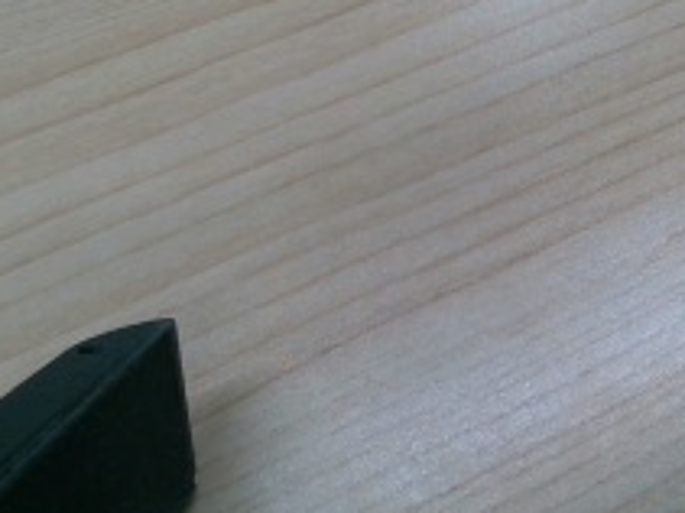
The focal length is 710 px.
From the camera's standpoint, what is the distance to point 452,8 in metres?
0.14

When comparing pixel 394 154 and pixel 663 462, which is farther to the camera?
pixel 394 154

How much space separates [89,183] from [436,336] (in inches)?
2.58

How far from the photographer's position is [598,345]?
0.327 feet

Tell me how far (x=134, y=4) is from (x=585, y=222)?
0.10 m

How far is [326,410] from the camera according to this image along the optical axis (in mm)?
101

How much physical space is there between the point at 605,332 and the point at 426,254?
0.03 metres

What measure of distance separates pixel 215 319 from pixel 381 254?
0.089 feet

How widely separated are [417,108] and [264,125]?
2.7 centimetres

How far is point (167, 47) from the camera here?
0.466 ft

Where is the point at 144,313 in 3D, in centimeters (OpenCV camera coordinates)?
(-3.0, 0.9, 11.4)

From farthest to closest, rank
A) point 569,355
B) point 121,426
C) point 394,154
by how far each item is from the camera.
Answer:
point 394,154 > point 569,355 > point 121,426

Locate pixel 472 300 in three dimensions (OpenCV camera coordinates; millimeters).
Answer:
(20, 7, 106)

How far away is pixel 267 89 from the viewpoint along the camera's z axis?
0.13 m

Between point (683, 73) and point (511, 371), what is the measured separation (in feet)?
0.22

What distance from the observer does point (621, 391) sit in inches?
3.78

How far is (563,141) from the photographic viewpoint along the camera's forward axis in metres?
0.12

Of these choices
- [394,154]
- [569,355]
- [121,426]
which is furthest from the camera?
[394,154]

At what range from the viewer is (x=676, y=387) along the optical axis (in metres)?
0.10

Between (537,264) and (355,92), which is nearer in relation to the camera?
(537,264)

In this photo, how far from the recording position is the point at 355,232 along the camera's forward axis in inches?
4.55

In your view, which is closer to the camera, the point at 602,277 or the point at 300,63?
the point at 602,277

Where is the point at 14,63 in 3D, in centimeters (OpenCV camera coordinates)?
(-6.0, -3.6, 14.5)
